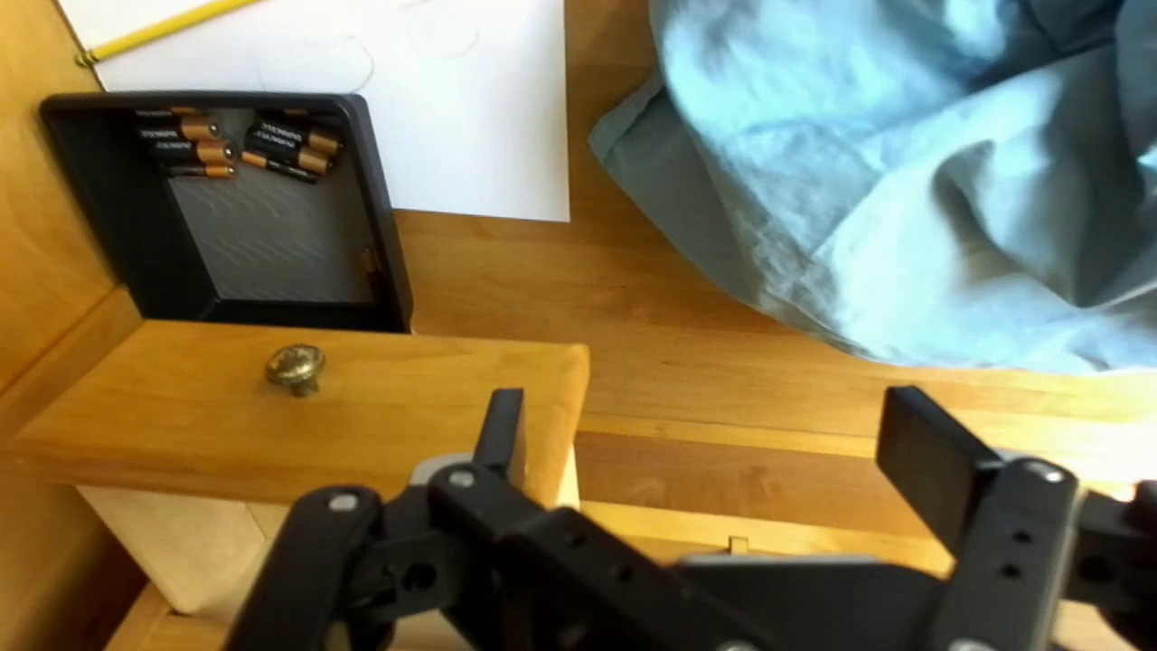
front-most of the brass knob at [296, 366], the yellow pencil at [173, 30] ... The brass knob.
gripper opening for the brass knob at [296, 366] ... 1.9 centimeters.
